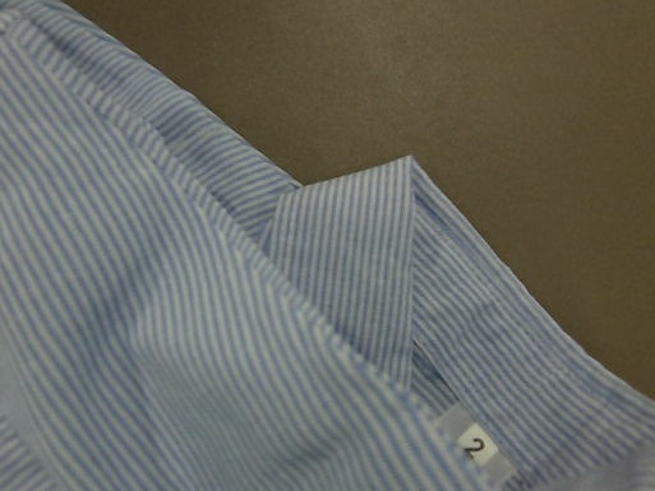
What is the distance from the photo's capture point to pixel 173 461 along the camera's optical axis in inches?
6.01

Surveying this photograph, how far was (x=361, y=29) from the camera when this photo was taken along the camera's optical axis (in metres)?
0.198

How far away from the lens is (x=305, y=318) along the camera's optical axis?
0.141 metres

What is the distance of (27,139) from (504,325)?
14.3cm

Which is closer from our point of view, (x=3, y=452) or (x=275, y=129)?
(x=3, y=452)

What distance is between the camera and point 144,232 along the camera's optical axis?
6.03 inches

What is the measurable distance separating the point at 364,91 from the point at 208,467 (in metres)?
0.125

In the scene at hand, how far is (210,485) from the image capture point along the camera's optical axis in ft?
0.492

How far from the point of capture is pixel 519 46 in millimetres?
199

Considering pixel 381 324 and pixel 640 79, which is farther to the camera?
pixel 640 79

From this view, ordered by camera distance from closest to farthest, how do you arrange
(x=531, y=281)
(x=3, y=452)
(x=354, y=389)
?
(x=354, y=389) < (x=3, y=452) < (x=531, y=281)

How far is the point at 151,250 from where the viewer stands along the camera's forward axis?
0.154m

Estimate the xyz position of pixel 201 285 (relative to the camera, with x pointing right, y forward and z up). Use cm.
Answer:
(-3.2, 15.0, -1.0)

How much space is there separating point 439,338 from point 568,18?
117 mm

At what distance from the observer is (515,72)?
198 millimetres

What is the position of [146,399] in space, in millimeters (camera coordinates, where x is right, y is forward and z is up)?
(-48, 153, -41)

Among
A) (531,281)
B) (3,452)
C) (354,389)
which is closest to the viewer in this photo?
(354,389)

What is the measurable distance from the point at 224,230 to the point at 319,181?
48mm

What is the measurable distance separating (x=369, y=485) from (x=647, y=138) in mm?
146

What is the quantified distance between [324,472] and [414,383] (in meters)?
0.046

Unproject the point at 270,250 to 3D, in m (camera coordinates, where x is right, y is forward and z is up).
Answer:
(-0.017, 0.171, -0.001)

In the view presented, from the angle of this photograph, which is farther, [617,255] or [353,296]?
[617,255]

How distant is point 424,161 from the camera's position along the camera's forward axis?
19.3cm
